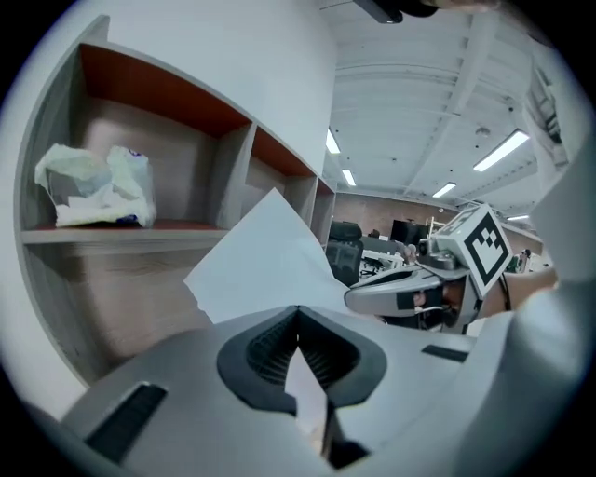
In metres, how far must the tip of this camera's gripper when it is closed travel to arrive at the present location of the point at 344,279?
1.27

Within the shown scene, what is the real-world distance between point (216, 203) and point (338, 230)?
3.797 feet

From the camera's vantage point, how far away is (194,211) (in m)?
0.28

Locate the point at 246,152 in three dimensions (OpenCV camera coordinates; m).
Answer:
(-0.092, -0.153, 0.221)

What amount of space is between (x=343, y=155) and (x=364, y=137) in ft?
2.99

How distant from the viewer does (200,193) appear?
279 millimetres

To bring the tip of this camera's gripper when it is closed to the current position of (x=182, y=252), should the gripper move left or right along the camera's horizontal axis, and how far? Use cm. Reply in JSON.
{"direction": "left", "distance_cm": 26.8}

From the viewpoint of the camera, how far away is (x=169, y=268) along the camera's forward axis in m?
0.24

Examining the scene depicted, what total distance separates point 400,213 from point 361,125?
3.61 m

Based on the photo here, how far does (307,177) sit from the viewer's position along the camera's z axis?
19.36 inches

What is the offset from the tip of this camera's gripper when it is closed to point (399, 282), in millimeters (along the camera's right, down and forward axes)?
(99, -6, 17)

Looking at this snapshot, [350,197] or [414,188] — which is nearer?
[414,188]

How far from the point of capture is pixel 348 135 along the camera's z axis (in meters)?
2.27

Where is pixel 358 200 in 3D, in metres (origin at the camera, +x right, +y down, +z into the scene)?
(2.260, -1.374, 4.861)

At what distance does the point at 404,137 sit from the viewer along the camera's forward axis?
178.8 centimetres

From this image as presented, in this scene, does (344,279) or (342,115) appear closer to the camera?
(344,279)

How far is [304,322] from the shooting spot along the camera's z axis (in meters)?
0.09

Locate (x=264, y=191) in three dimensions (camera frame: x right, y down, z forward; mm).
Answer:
(-113, -157, 454)

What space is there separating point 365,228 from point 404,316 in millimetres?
5270

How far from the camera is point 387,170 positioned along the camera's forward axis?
3.21 meters

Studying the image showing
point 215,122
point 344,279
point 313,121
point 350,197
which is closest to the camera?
point 215,122

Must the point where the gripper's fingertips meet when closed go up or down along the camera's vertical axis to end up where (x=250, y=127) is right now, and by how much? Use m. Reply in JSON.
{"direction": "up", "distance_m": 0.255}

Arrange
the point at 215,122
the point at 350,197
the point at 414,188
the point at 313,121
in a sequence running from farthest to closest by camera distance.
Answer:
the point at 350,197, the point at 414,188, the point at 313,121, the point at 215,122

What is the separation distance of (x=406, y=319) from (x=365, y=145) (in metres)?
3.34

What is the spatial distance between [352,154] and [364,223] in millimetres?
2633

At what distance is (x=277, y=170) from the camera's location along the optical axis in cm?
48.2

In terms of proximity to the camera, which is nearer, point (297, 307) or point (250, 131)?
point (297, 307)
